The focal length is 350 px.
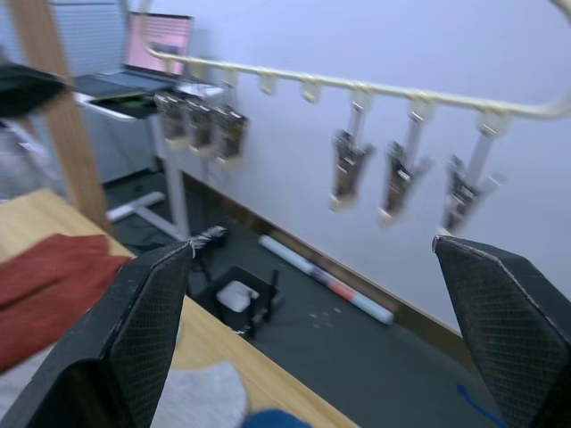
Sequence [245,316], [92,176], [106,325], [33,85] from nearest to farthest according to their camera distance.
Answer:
[106,325] < [33,85] < [92,176] < [245,316]

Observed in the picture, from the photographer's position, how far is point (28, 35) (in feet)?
1.370

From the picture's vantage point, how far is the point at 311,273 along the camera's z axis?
4.082ft

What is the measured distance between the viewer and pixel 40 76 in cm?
22.9

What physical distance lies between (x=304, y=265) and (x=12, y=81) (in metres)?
1.112

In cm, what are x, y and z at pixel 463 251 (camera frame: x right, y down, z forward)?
(4.7, 1.1, 9.1)

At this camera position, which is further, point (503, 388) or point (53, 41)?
point (53, 41)

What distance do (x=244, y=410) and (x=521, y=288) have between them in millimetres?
276

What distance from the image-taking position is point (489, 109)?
177mm

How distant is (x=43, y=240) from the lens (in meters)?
0.463

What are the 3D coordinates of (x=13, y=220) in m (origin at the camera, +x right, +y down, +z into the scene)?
(-0.400, 0.017, 0.506)

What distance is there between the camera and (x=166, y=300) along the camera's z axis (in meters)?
0.081

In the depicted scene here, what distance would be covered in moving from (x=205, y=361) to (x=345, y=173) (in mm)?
223

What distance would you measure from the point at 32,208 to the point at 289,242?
96.0cm

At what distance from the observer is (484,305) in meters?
0.080

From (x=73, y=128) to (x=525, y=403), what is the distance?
566mm

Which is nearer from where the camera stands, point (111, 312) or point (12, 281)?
point (111, 312)

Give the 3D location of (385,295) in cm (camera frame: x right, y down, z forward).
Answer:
(33.3, 28.3, 113.4)

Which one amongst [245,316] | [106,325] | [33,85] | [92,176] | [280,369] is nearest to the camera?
[106,325]

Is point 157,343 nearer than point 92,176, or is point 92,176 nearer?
point 157,343

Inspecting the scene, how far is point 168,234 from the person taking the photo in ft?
4.736

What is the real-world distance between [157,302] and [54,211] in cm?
55.7

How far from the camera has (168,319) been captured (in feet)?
0.268
